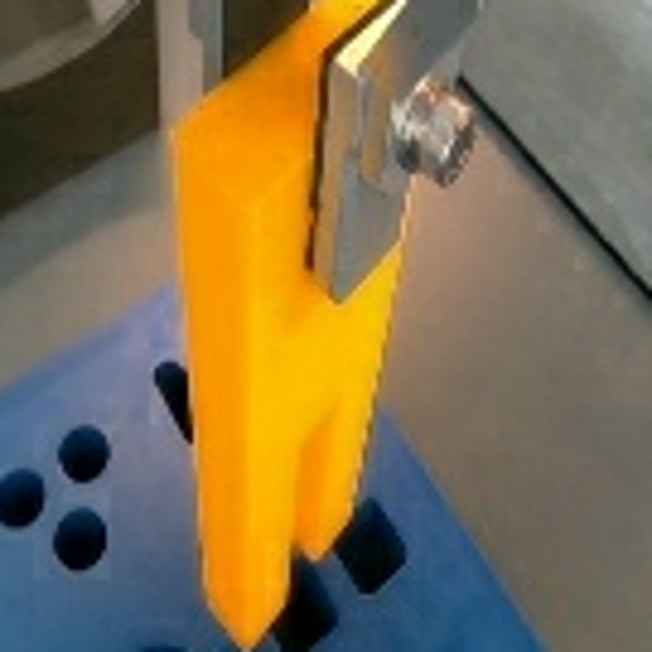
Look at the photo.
the point at (354, 345) camera depth:
6.9 inches
the point at (205, 229)–the point at (234, 456) distance:
1.9 inches
distance camera to the point at (369, 214):
5.0 inches
the point at (205, 229) z-depth:
5.0 inches
nearest to cam (the point at (258, 263)|the point at (60, 41)):
the point at (258, 263)
additional distance the point at (234, 456) beyond the point at (335, 210):
1.6 inches
